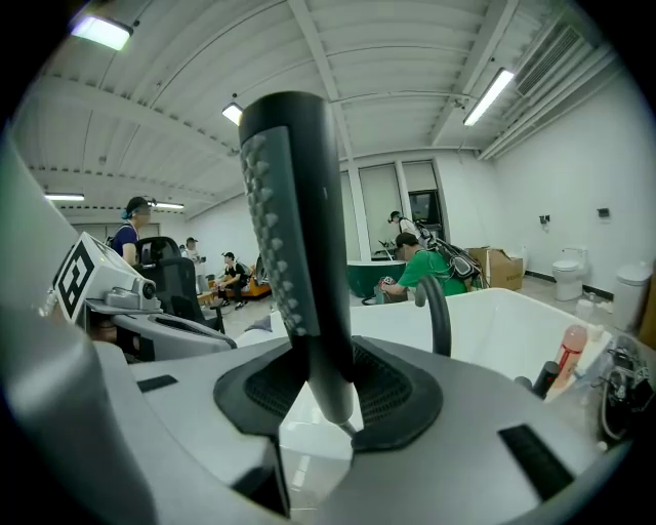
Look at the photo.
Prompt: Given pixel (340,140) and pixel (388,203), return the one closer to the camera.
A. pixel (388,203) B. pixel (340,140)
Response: B. pixel (340,140)

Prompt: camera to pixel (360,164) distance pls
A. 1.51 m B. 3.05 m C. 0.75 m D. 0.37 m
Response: B. 3.05 m

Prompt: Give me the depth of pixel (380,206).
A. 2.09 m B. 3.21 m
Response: B. 3.21 m

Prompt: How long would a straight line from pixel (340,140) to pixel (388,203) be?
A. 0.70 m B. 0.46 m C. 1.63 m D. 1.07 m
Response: C. 1.63 m

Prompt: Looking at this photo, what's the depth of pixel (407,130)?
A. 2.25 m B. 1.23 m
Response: A. 2.25 m

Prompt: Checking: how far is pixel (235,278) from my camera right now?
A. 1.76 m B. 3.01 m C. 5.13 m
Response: B. 3.01 m

